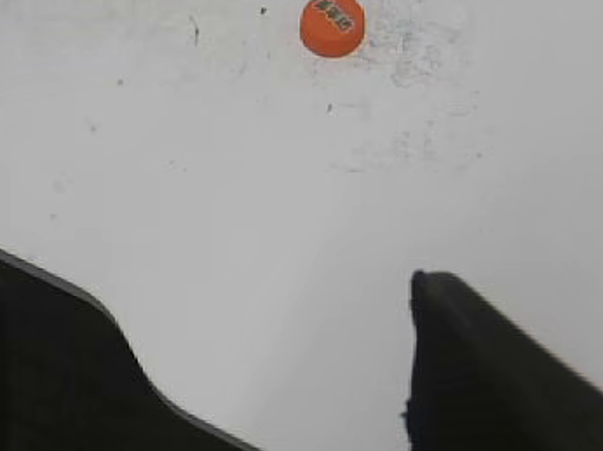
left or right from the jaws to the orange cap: right
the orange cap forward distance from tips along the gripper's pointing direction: 28 cm
